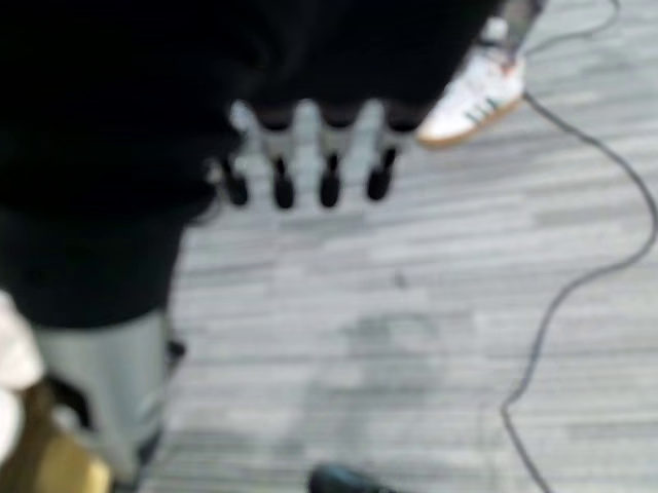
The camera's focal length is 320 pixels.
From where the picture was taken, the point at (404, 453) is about 19.9 inches away.
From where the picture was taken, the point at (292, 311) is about 26.2 inches away.
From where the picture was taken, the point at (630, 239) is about 23.5 inches away.
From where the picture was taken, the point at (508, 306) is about 23.0 inches away.
